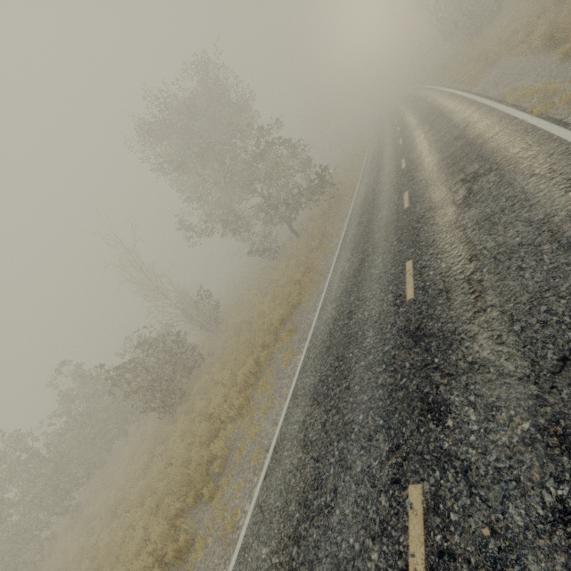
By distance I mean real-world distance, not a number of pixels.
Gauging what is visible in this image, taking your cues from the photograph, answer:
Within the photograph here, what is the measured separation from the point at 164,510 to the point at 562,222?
11.1 m

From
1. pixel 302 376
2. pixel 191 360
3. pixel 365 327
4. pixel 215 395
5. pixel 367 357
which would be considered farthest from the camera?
pixel 191 360

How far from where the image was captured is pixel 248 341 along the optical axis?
14.3 meters

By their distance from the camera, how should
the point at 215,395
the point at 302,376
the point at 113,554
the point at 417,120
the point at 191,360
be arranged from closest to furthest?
1. the point at 302,376
2. the point at 113,554
3. the point at 215,395
4. the point at 191,360
5. the point at 417,120

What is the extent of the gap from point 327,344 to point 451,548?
487 centimetres

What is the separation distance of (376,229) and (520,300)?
6959mm

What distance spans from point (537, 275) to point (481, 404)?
83.1 inches

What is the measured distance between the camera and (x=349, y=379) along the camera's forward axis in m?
5.71

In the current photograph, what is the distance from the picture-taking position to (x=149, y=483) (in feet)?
36.1

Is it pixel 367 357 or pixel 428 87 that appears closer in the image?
pixel 367 357

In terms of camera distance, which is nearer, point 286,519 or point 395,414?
point 395,414

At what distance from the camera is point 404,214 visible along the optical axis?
938 centimetres

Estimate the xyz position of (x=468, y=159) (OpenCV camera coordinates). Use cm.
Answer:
(552, -380, 859)

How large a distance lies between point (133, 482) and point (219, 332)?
1144cm

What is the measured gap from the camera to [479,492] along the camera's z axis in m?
2.85

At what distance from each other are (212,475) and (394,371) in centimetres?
627

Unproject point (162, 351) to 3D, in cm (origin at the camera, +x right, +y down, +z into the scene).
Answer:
(-712, 380, 1656)

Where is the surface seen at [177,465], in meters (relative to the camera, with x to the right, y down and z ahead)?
(-3.58, 5.99, 9.52)

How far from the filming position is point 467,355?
401cm

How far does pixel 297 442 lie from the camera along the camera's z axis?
5707 mm

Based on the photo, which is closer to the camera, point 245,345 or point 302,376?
point 302,376

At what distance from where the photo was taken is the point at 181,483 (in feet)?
25.6

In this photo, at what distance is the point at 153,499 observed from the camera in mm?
9703
